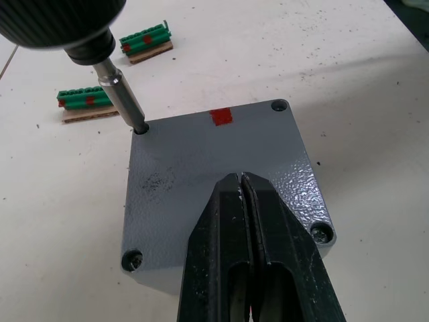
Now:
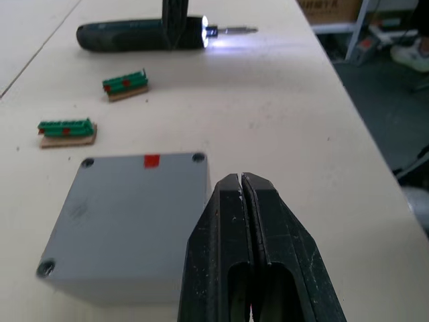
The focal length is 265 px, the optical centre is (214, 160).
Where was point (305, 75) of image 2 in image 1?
[350, 12]
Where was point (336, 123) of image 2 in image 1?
[401, 61]
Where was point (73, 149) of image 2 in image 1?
[101, 121]
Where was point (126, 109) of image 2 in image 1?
[152, 70]
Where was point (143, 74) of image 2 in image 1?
[165, 27]
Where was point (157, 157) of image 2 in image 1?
[227, 111]
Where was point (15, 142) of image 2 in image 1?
[33, 119]
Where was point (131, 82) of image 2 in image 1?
[152, 38]
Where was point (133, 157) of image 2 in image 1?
[196, 116]
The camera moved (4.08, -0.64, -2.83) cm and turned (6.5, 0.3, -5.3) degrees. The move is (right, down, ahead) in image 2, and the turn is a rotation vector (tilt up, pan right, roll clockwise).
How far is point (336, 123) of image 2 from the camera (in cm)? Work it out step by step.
Match in image 1: (401, 61)
Lens distortion: small
Without the rotation = (401, 61) rotated by (-6.5, -0.3, 5.3) degrees = (400, 111)
Shift in x = 400 − 336 = 64 px
Pixels from centre = 400 − 214 = 186 px
Depth = (focal length × move right − pixels from centre × move ahead) / shift = (265 × 4.08 − 186 × (-2.83)) / 64 = (1081.2 − (-526.38)) / 64 = 1607.58 / 64 = 25.1 cm
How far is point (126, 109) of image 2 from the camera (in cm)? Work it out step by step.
Match in image 1: (152, 70)
Lens distortion: small
Without the rotation = (152, 70) rotated by (-6.5, -0.3, 5.3) degrees = (160, 97)
Shift in x = 160 − 126 = 34 px
Pixels from centre = 160 − 214 = -54 px
Depth = (focal length × move right − pixels from centre × move ahead) / shift = (265 × 4.08 − (-54) × (-2.83)) / 34 = (1081.2 − 152.82) / 34 = 928.38 / 34 = 27.3 cm
